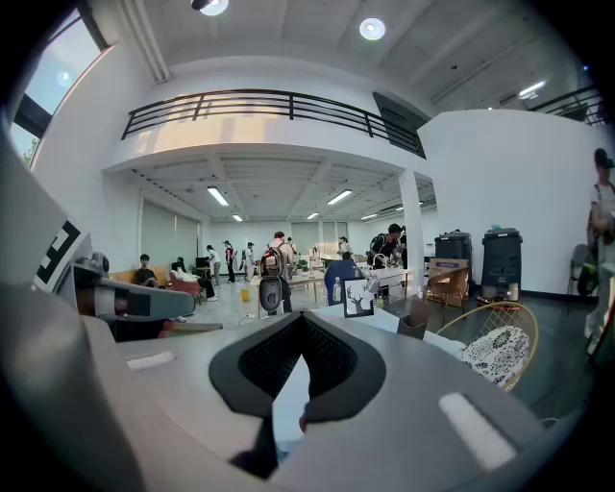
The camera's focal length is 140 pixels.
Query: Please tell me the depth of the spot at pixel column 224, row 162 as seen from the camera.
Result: 2199 millimeters
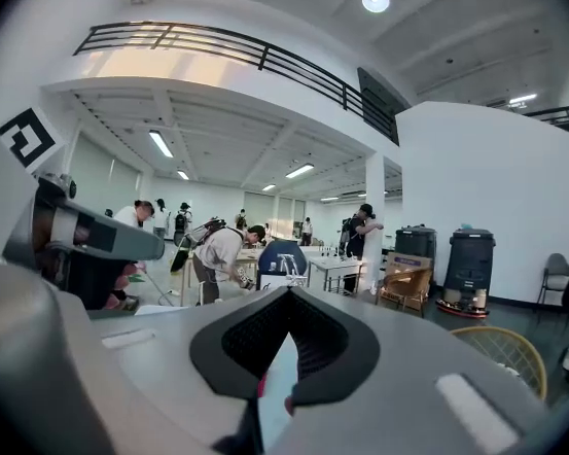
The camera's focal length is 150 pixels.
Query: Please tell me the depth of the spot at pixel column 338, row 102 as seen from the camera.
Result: 1963 millimeters
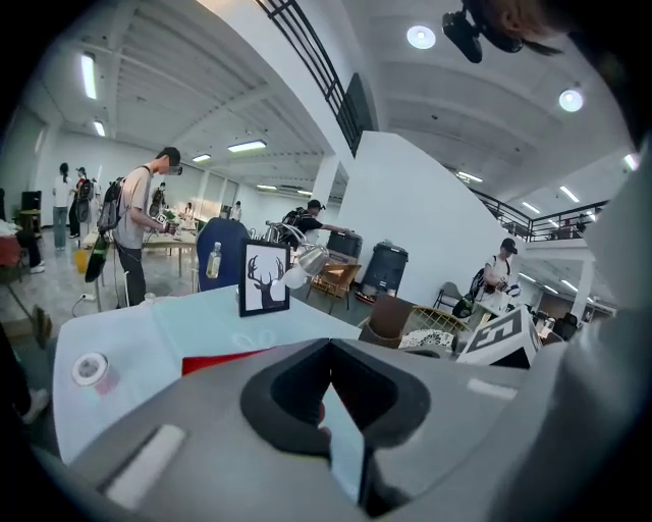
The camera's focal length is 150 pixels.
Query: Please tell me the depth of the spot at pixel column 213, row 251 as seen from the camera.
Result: 880 millimeters
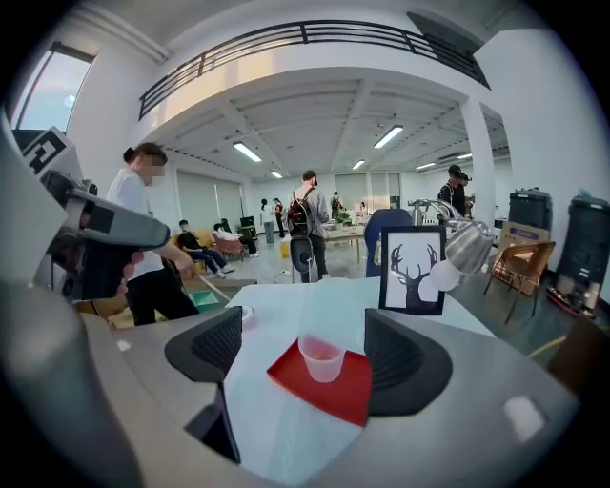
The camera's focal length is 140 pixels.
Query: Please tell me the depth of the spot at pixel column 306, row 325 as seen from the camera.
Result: 288 millimeters
